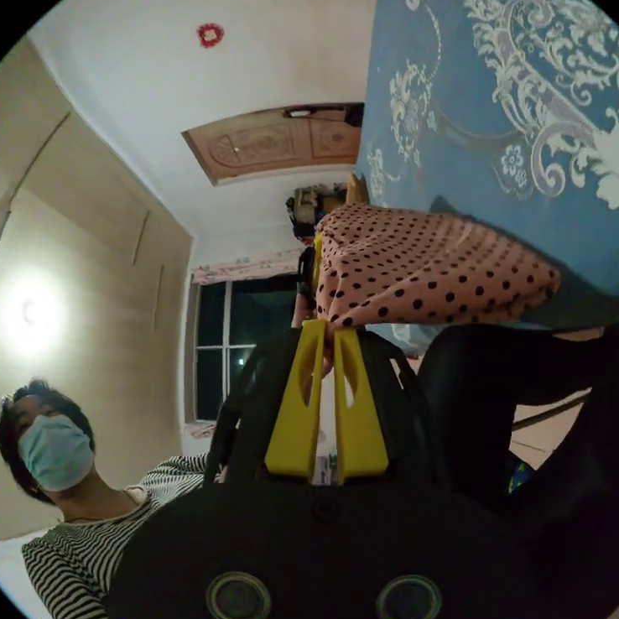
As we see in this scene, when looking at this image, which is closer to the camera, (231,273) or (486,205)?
(486,205)

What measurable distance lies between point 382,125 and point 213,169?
3.312 metres

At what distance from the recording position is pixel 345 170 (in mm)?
3272

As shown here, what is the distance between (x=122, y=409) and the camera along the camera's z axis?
2.609 metres

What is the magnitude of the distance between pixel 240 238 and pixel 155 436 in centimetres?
391.4

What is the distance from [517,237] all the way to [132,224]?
4.364 metres

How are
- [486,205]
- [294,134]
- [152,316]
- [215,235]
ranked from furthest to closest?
[215,235], [152,316], [294,134], [486,205]

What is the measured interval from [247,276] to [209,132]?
2497 mm

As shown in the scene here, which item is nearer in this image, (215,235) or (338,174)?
(338,174)

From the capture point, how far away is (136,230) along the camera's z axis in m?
3.130

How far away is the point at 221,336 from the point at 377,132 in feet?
13.951

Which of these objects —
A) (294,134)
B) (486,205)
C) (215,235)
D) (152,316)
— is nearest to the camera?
(486,205)

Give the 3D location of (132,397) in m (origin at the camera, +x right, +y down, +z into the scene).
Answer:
(-2.726, 1.260, 2.845)

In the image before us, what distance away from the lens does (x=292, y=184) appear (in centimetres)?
353.4

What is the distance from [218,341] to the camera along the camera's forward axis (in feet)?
14.345

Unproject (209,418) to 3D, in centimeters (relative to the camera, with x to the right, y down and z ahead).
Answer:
(-198.3, 206.8, 403.7)

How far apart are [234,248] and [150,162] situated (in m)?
2.213

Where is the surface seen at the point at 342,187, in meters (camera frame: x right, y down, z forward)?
(0.506, -1.980, 3.529)

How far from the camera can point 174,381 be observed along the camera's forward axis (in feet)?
12.683

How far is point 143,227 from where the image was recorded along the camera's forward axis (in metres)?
3.298

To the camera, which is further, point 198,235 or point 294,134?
point 198,235

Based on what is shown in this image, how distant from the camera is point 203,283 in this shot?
443.8 centimetres

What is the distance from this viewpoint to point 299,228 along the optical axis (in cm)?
374.9
